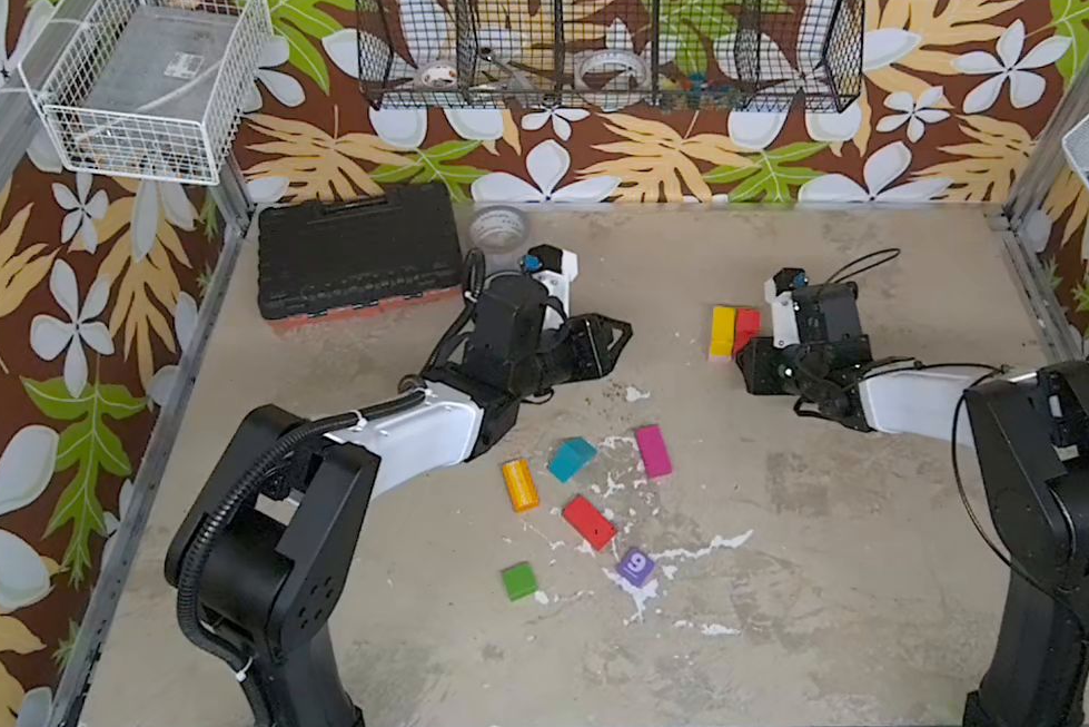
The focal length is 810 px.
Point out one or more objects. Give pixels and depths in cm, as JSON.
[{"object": "red rectangular block", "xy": [581, 511], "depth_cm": 93.8}, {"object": "purple number nine cube", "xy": [636, 566], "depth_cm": 87.6}, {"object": "magenta block", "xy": [649, 438], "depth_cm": 99.2}, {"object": "orange supermarket block", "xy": [520, 479], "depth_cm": 94.6}, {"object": "black wire basket", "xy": [492, 15], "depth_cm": 98.9}, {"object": "green square block", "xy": [518, 579], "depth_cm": 88.0}]
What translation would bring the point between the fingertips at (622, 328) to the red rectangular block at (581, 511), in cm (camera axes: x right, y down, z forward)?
-4.7, 21.1, 1.4
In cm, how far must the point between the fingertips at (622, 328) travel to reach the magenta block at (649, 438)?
15.6
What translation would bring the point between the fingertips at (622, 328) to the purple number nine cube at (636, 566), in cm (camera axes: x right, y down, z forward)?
1.4, 25.2, -4.8
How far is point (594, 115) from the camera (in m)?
1.140
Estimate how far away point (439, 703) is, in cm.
80.9
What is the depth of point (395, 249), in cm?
112.6
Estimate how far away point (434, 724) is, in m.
0.797
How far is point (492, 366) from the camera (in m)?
0.745
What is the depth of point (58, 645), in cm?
85.0
